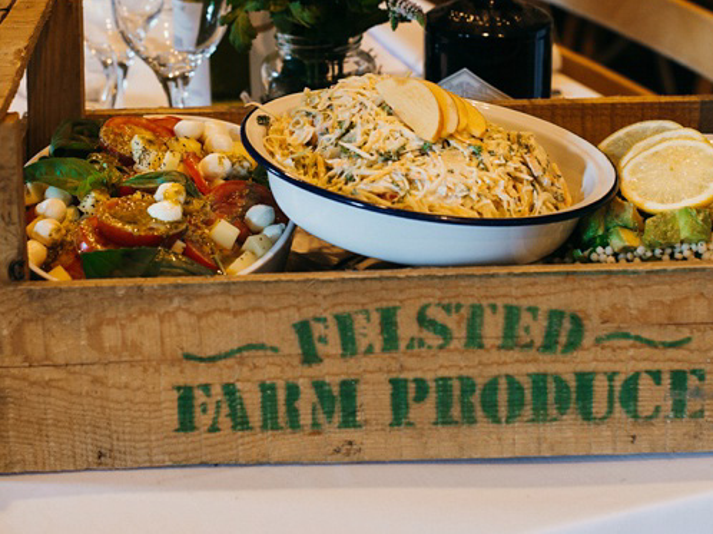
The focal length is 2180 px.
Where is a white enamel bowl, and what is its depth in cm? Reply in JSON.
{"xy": [428, 228], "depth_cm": 138.4}
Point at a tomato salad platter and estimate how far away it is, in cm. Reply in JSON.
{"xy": [151, 201], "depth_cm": 150.8}
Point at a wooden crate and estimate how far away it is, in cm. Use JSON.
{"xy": [444, 322], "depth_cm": 138.1}
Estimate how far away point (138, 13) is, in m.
1.88
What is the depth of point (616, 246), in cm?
143.1
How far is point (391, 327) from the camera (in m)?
1.38
